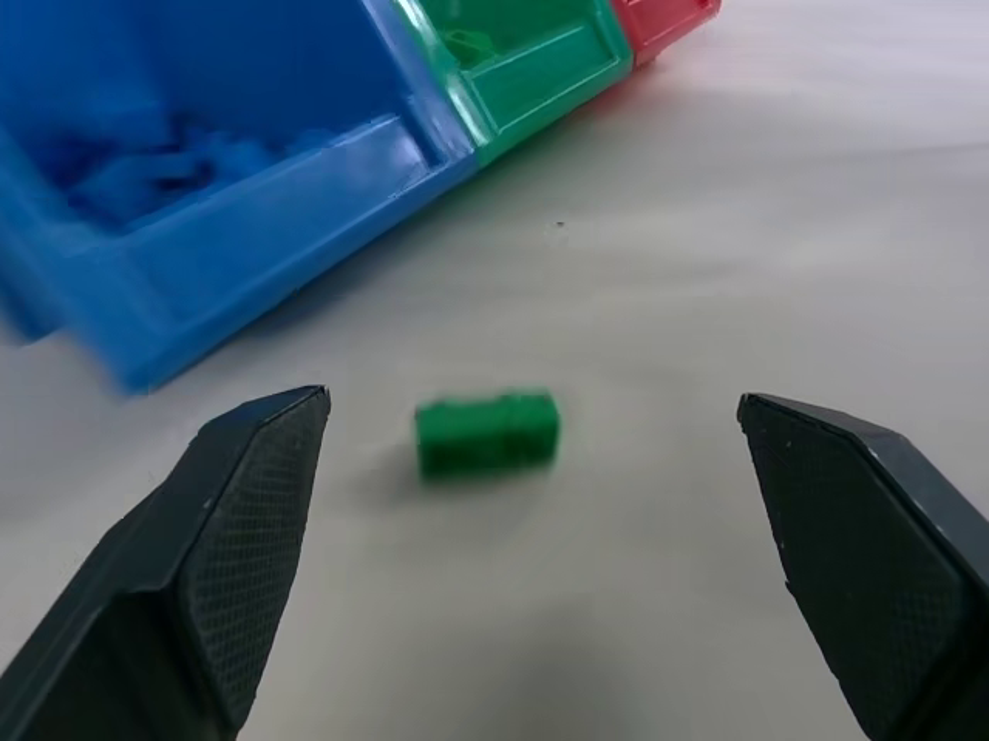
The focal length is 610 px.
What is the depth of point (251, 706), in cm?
6.9
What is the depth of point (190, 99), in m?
0.249
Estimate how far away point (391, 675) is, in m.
0.097
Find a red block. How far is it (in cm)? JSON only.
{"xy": [654, 23], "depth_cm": 28.0}
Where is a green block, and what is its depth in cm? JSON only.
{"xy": [510, 431], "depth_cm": 13.5}
